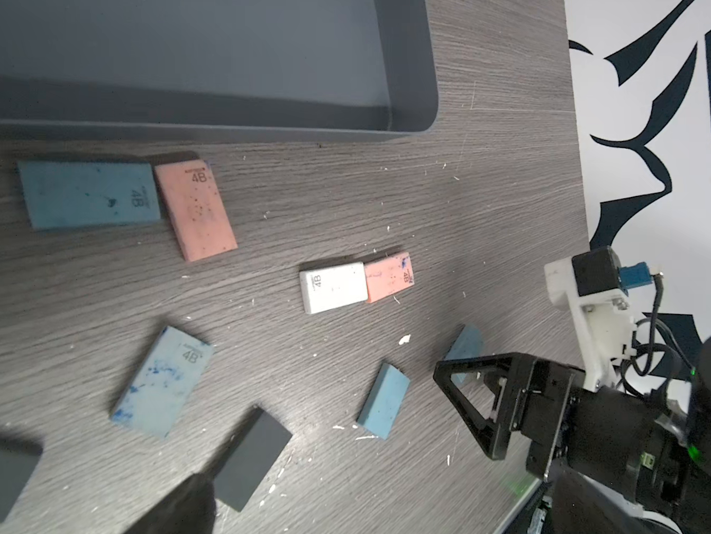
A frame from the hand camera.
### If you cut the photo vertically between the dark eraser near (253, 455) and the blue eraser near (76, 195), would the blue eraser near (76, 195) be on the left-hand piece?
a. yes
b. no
a.

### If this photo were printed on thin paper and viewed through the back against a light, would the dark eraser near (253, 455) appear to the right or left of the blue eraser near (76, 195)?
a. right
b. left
b.

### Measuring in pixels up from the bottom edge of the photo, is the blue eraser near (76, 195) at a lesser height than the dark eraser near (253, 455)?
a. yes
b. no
b.

